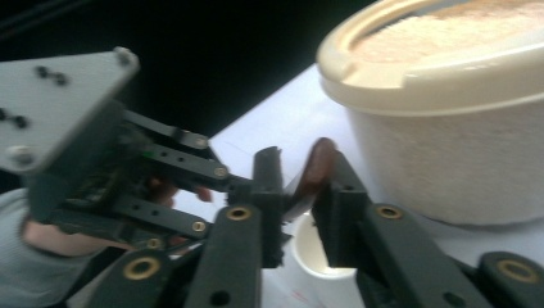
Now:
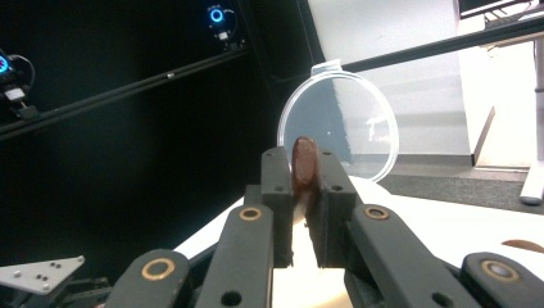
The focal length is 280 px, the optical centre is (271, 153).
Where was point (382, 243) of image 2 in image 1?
on the gripper
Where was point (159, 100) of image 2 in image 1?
out of view
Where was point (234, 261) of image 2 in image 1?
on the gripper
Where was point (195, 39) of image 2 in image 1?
out of view
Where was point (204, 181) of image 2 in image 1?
[255, 73]
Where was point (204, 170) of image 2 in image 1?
[254, 60]
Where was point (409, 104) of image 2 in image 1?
out of view
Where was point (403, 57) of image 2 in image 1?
out of view
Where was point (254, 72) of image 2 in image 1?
out of view
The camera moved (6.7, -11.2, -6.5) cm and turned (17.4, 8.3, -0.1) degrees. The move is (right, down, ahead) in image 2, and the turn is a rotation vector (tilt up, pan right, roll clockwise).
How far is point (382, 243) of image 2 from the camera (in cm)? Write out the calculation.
Same point in image 1: it moves with the camera, so can't triangulate
Estimated depth ~ 6.0 cm
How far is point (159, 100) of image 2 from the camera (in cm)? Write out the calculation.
Same point in image 1: out of view, so can't triangulate
Estimated depth ~ 122.1 cm
